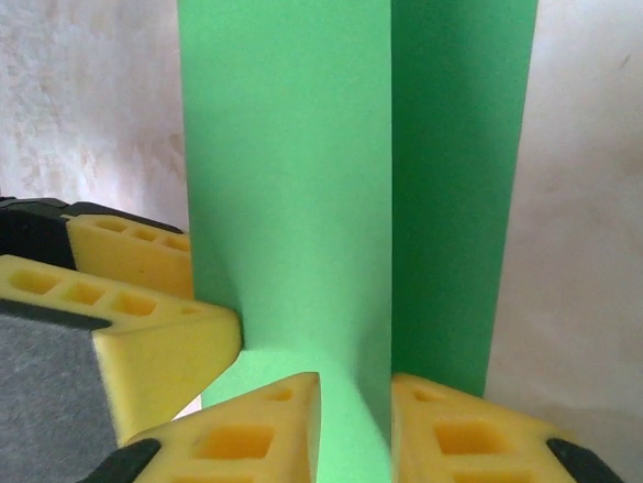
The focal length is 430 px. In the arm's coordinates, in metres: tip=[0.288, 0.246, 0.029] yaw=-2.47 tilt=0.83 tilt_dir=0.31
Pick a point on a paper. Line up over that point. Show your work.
Paper: pixel (287, 161)
Spot straight below the gripper: (378, 381)
Error right in the picture ~ -0.025 m
Error up in the picture ~ 0.049 m
Picture right, in the arm's axes = (cos(yaw), sin(yaw)) = (cos(-2.47), sin(-2.47)) = (-0.783, -0.622)
Picture up, in the arm's axes = (-sin(yaw), cos(yaw)) = (0.622, -0.783)
Move = error right * picture right + error up * picture up = -0.025 * (-0.783, -0.622) + 0.049 * (0.622, -0.783) = (0.050, -0.023) m
Goal = tip + move = (0.288, 0.246) + (0.050, -0.023) = (0.338, 0.223) m
Distance to move = sqrt(0.050**2 + (-0.023)**2) = 0.055 m
Lined up before moving (within 0.02 m)? 0.055 >= 0.02, so no
